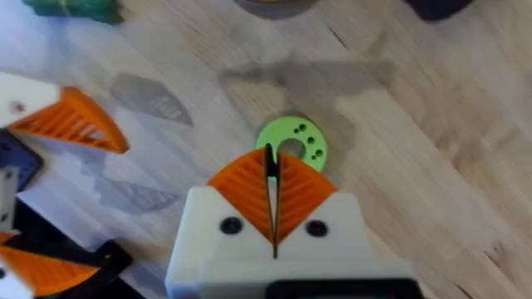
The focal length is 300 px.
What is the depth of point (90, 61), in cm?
36.8
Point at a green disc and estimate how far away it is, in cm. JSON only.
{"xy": [287, 128], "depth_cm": 37.0}
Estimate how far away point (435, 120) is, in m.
0.39
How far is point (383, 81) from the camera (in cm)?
37.6
